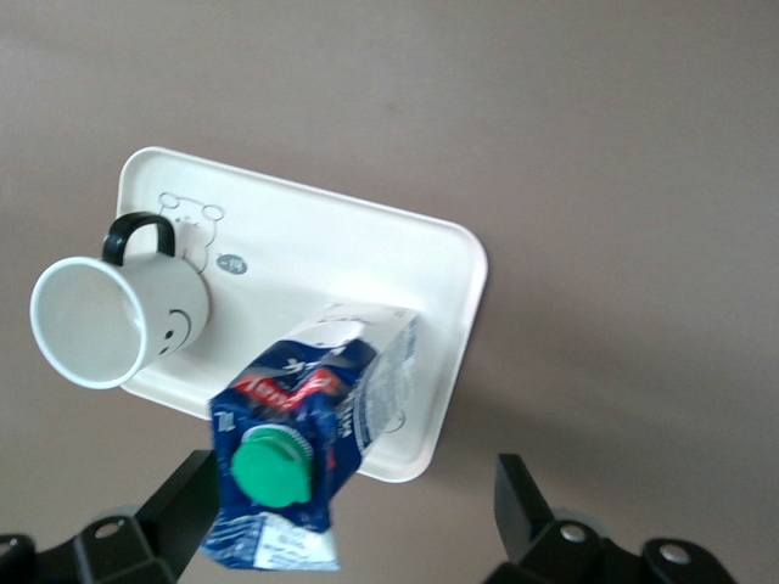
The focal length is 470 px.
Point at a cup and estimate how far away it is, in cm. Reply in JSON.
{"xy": [110, 315], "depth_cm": 39.4}
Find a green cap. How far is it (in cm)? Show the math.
Position in the image: (272, 462)
Edge pixels: (272, 426), (272, 507)
Apparent size = 507 - 426 = 81 px
Physical size ≈ 3.3 cm
Depth = focal length * physical size / apparent size = 470 * 3.3 / 81 = 19.1 cm
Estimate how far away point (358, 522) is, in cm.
41.9
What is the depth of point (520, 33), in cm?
31.8
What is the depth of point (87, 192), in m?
0.408
